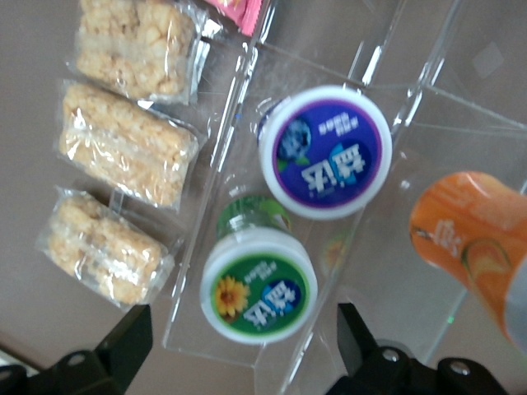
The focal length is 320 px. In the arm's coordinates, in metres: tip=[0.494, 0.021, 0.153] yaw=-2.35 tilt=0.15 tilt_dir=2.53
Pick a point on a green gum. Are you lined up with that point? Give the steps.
Green gum: pixel (258, 284)
Spot straight below the gripper: (247, 306)
Offset right in the image ~ 0.006 m
Offset up in the image ~ 0.018 m
Image right, in the arm's axes = (cos(yaw), sin(yaw)) = (cos(-2.35), sin(-2.35)) = (-0.703, -0.711)
Image up, in the arm's axes = (-sin(yaw), cos(yaw)) = (0.711, -0.703)
Move = offset right * image right + offset up * image up = 0.006 * (-0.703, -0.711) + 0.018 * (0.711, -0.703) = (0.009, -0.017) m
New position = tip + move = (0.494, 0.021) + (0.009, -0.017) = (0.503, 0.004) m
Length of the move = sqrt(0.009**2 + (-0.017)**2) = 0.019 m
Lined up (within 0.02 m)? 0.019 < 0.02, so yes
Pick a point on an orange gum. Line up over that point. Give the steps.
Orange gum: pixel (469, 246)
Spot straight below the gripper: (247, 306)
Offset right in the image ~ 0.087 m
Offset up in the image ~ 0.042 m
Image right, in the arm's axes = (cos(yaw), sin(yaw)) = (cos(-2.35), sin(-2.35)) = (-0.703, -0.711)
Image up, in the arm's axes = (-sin(yaw), cos(yaw)) = (0.711, -0.703)
Move = offset right * image right + offset up * image up = 0.087 * (-0.703, -0.711) + 0.042 * (0.711, -0.703) = (-0.031, -0.091) m
New position = tip + move = (0.494, 0.021) + (-0.031, -0.091) = (0.463, -0.070) m
Length of the move = sqrt((-0.031)**2 + (-0.091)**2) = 0.096 m
Lined up to begin with (within 0.02 m)? 0.096 >= 0.02, so no
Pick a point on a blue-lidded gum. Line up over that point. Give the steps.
Blue-lidded gum: pixel (325, 151)
Spot straight below the gripper: (247, 306)
Offset right in the image ~ 0.034 m
Offset up in the image ~ 0.076 m
Image right, in the arm's axes = (cos(yaw), sin(yaw)) = (cos(-2.35), sin(-2.35)) = (-0.703, -0.711)
Image up, in the arm's axes = (-sin(yaw), cos(yaw)) = (0.711, -0.703)
Move = offset right * image right + offset up * image up = 0.034 * (-0.703, -0.711) + 0.076 * (0.711, -0.703) = (0.030, -0.078) m
New position = tip + move = (0.494, 0.021) + (0.030, -0.078) = (0.524, -0.057) m
Length of the move = sqrt(0.030**2 + (-0.078)**2) = 0.084 m
Lined up to begin with (within 0.02 m)? 0.084 >= 0.02, so no
